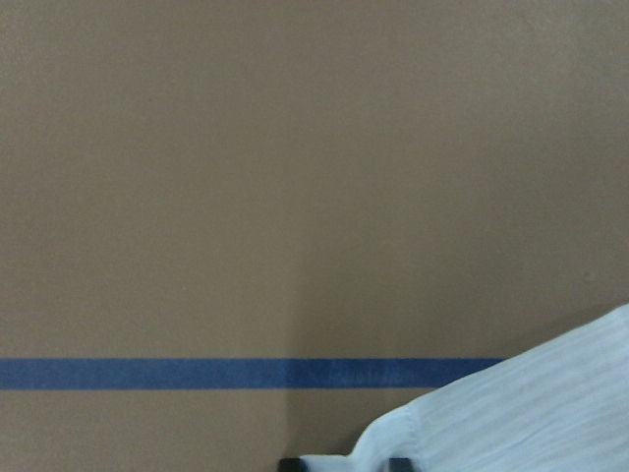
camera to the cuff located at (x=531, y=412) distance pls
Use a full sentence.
Along the camera's viewing axis, the cuff located at (x=531, y=412) is 15.3 centimetres out.
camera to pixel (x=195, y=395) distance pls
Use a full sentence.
Along the camera's viewing axis, pixel (x=195, y=395) is 14.6 centimetres out.
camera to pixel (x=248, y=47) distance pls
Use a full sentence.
Along the camera's viewing axis, pixel (x=248, y=47) is 14.9 centimetres out.
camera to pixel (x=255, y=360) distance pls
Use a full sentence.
Along the camera's viewing axis, pixel (x=255, y=360) is 14.8 centimetres out.
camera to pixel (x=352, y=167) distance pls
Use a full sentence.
Along the camera's viewing axis, pixel (x=352, y=167) is 15.2 centimetres out.
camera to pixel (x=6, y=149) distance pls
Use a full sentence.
Along the camera's viewing axis, pixel (x=6, y=149) is 14.3 centimetres out.
